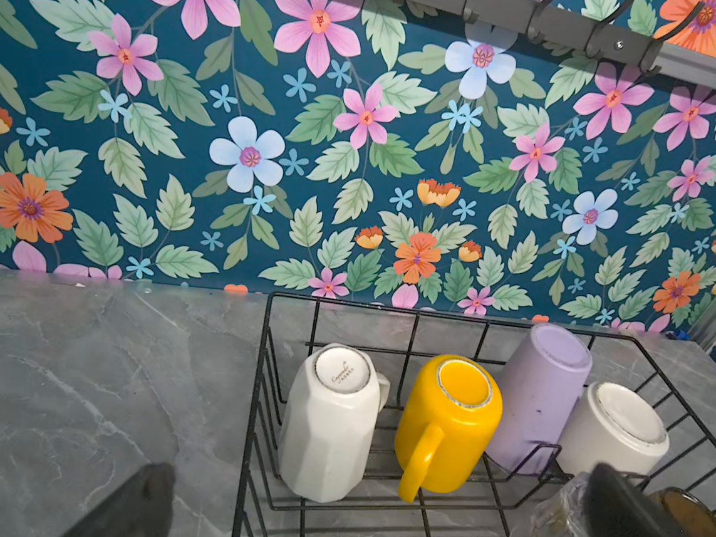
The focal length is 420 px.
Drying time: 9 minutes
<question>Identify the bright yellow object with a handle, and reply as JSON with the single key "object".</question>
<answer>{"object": "mug"}</answer>
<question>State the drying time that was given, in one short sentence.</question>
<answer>The drying time given is 9 minutes.</answer>
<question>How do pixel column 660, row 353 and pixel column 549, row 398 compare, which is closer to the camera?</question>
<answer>pixel column 549, row 398</answer>
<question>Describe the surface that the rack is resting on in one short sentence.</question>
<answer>The rack is resting on a grey, marble-look countertop.</answer>
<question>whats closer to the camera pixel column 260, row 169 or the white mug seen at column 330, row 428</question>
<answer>the white mug seen at column 330, row 428</answer>
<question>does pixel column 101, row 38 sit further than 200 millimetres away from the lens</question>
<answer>yes</answer>
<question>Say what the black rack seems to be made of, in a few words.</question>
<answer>Metal wire</answer>
